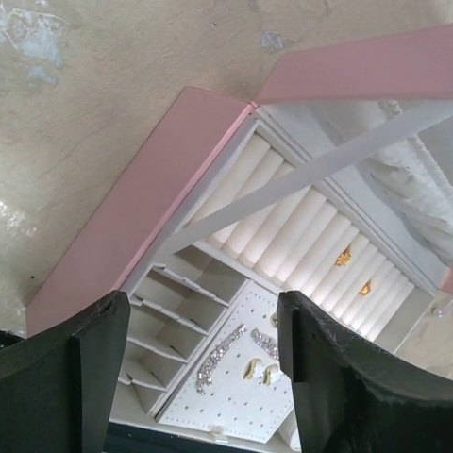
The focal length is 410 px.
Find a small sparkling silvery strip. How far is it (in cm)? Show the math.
Location: (210, 362)
Endpoints: (196, 390), (237, 327)
Apparent size = √((237 − 196)² + (390 − 327)²) = 75 px
Real size ≈ 4.3 cm
Depth = focal length × real size / apparent size = 410 × 4.3 / 75 = 23.5 cm
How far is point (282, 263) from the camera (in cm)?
24.3
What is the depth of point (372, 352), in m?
0.09
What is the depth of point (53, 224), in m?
0.24
